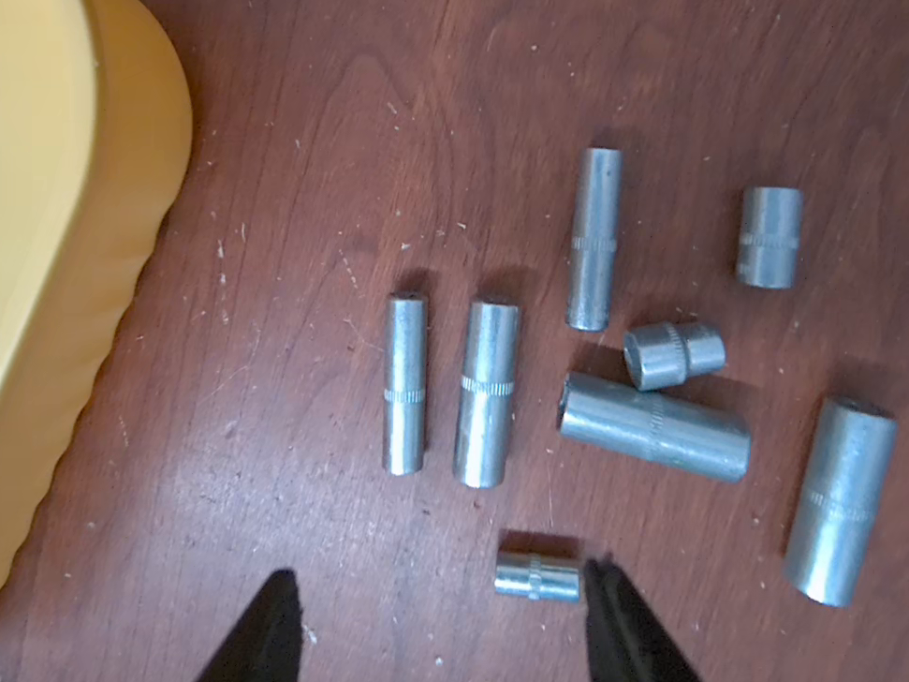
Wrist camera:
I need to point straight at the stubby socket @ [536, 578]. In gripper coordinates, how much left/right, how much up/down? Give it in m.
0.021 to the right; 0.063 down
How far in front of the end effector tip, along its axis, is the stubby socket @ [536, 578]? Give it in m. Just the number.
0.054
